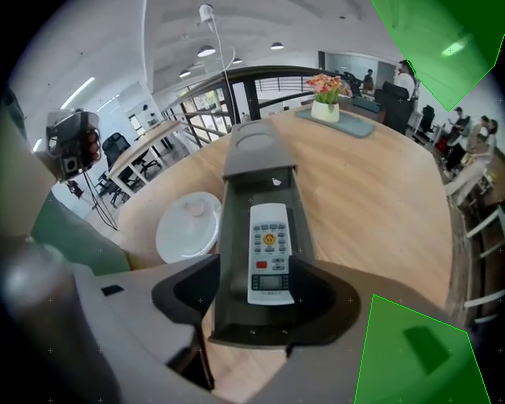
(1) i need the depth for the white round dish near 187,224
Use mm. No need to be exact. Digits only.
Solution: 207
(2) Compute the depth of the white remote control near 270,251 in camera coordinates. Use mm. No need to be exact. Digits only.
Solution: 134
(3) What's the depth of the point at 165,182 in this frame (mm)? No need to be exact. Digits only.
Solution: 332
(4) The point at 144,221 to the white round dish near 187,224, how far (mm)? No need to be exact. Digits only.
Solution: 171
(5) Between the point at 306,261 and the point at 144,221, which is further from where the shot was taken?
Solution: point at 144,221
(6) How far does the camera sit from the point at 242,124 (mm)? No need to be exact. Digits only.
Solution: 315
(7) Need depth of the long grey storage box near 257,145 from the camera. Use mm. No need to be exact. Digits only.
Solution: 223
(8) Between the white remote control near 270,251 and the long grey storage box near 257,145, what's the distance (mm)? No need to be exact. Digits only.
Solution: 192
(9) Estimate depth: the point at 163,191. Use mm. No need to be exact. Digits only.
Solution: 303
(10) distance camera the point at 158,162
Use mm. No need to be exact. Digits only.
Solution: 2327
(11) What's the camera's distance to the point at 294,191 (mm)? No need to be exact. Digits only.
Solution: 178
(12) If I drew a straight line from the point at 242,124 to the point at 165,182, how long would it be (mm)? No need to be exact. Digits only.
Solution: 304
